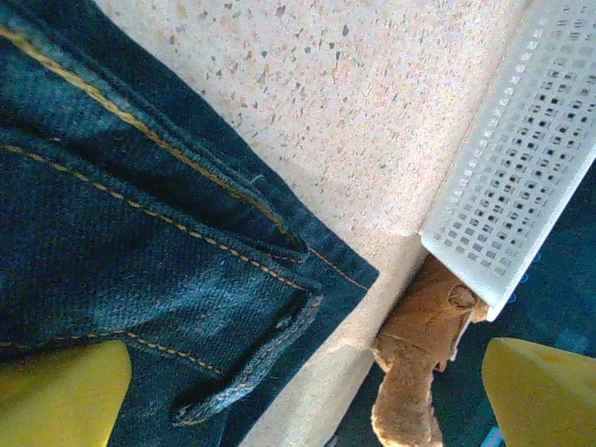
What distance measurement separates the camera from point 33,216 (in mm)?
68

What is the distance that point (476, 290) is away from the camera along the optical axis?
367 mm

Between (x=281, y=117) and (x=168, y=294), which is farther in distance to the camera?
(x=281, y=117)

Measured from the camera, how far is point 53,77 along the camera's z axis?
2.54 inches

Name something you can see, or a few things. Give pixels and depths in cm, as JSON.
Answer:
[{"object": "stitched denim skirt", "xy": [140, 242], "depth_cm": 8.5}]

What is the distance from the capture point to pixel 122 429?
10.8 cm

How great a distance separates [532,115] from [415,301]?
0.27 metres

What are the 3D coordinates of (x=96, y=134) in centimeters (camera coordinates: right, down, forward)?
(-4.1, -1.8, 7.4)

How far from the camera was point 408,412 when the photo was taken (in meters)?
0.43

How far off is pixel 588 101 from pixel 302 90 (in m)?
0.30

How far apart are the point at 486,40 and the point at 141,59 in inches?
11.73

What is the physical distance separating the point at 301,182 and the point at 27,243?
10.9 centimetres

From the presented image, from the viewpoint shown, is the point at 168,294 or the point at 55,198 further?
the point at 168,294

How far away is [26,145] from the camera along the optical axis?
6.3cm

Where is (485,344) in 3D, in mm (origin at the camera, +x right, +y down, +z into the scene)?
(303, 196, 580)

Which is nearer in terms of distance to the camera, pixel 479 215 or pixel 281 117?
pixel 281 117

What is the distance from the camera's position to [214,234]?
0.10 m

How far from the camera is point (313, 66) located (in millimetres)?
131
